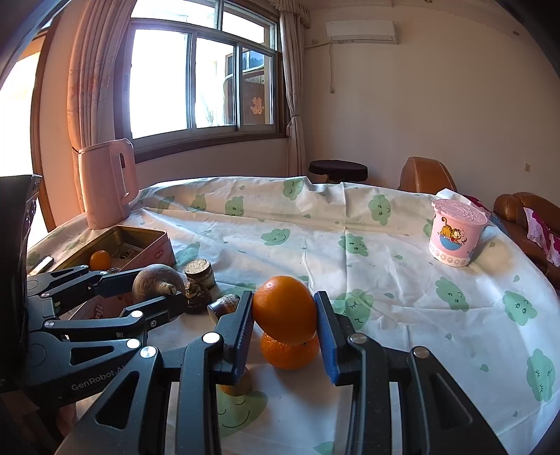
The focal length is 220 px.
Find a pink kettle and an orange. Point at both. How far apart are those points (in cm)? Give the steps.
Pink kettle: pixel (107, 166), depth ≈ 36.9 cm
Orange: pixel (284, 310), depth ≈ 10.1 cm
Offset in the image plane ≈ 47.3 cm
Depth offset = 36.9 - 10.1 = 26.8 cm
Distance = √(offset in the image plane² + depth offset²) = √(47.3² + 26.8²) = 54.4 cm
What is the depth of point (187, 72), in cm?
110.1
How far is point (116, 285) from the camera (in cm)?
13.5
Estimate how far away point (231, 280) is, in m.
0.253
